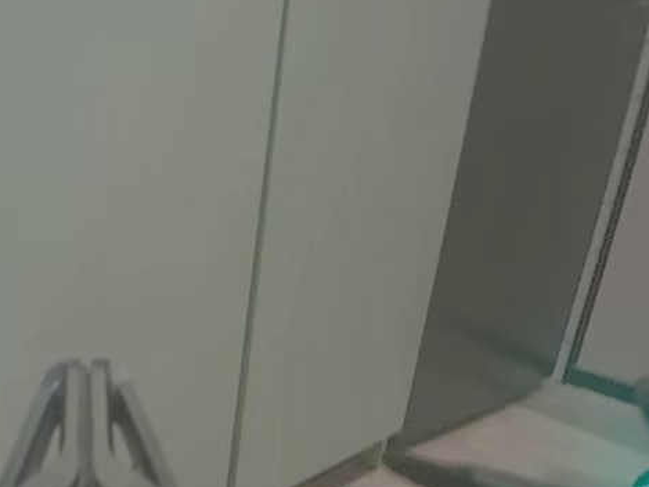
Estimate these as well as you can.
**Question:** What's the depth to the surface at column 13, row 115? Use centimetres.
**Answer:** 49.2 cm, roughly.

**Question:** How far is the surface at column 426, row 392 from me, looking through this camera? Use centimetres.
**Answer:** The surface at column 426, row 392 sits about 121.2 cm away.

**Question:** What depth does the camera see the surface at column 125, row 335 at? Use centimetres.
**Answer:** Around 63.2 cm.

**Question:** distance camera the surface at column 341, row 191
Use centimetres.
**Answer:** The camera is 85.9 cm from the surface at column 341, row 191.

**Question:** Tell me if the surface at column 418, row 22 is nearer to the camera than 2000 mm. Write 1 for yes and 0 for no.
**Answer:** 1

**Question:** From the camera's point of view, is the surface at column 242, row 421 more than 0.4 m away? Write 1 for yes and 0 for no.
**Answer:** 1

